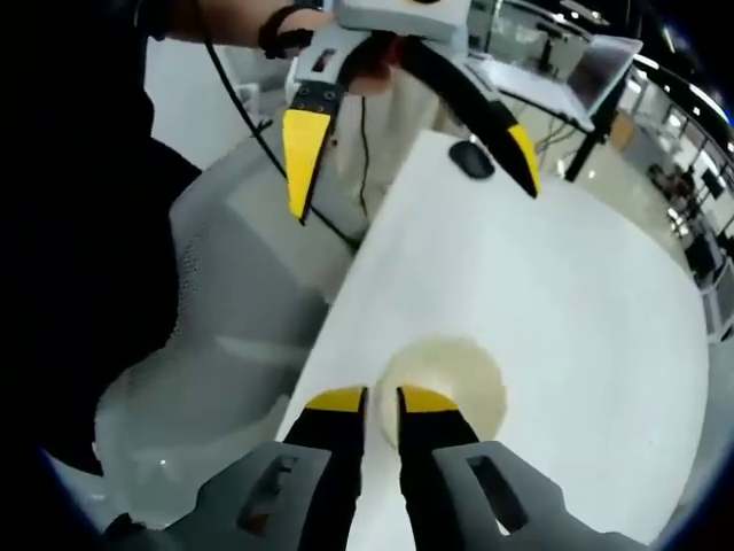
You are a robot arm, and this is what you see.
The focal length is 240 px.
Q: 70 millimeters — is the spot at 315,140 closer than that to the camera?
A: no
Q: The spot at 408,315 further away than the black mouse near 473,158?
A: no
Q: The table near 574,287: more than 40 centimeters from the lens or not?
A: no
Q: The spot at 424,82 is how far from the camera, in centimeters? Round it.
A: Close to 13 centimeters.
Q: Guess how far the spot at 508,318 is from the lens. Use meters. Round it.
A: Somewhere near 0.25 meters.
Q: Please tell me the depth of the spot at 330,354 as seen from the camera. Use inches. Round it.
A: Somewhere near 9 inches.
